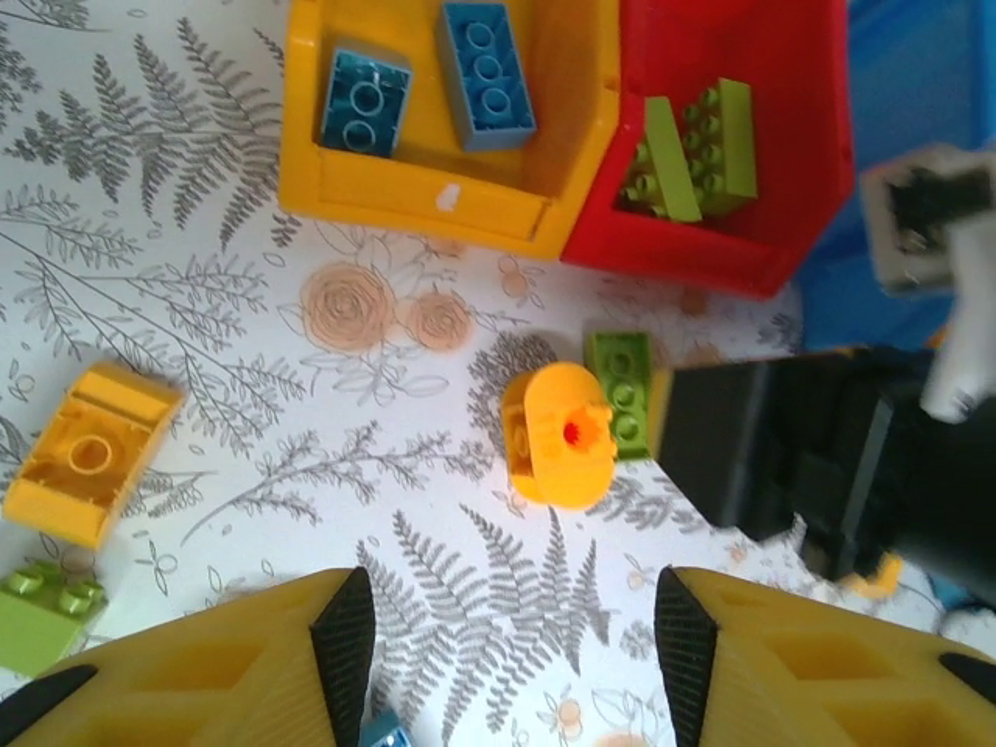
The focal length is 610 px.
The blue lego near (478, 58) and the orange lego near (70, 489) are 9.5 inches apart.
Edge to edge, the orange lego near (70, 489) spans 1.3 inches.
Measured from the camera, the yellow bin is 9.9 inches away.
In the real world, the longest dimension of the orange lego near (70, 489) is about 2.4 inches.
